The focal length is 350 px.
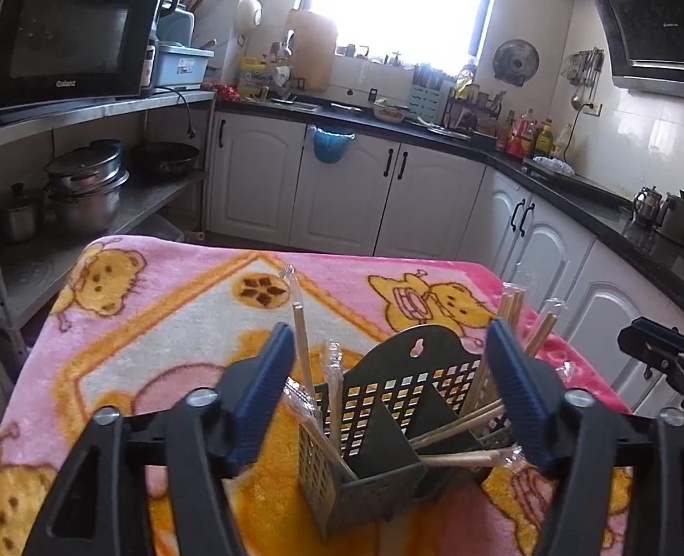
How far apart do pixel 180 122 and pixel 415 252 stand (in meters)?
1.282

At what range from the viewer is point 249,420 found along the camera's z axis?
8.4 cm

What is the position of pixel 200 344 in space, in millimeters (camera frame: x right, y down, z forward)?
(-172, 82, 398)

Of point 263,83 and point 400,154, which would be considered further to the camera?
point 263,83

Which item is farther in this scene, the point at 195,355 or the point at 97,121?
the point at 97,121

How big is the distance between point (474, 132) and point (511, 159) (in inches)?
11.69

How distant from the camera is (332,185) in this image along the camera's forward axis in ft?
4.945

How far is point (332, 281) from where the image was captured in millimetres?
582

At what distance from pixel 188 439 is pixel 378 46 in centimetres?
216.7

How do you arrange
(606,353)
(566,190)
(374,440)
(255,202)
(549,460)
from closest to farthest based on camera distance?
(549,460) < (374,440) < (606,353) < (566,190) < (255,202)

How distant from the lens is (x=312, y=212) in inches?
62.20

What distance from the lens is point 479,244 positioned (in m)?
1.447

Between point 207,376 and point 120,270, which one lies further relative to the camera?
point 120,270

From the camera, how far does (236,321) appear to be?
450 millimetres

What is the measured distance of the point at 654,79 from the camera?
810 mm

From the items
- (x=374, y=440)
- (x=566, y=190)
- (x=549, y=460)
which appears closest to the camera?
(x=549, y=460)

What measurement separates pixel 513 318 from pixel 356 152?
4.267ft

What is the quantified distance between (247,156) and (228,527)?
61.59 inches

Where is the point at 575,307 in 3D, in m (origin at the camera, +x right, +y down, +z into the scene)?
(0.612, 0.093, 0.783)

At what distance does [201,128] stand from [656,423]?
161.9 cm

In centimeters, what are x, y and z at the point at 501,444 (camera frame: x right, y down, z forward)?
(12.7, 14.2, 24.8)

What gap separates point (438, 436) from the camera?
24.3 centimetres

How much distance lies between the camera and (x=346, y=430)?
267 millimetres
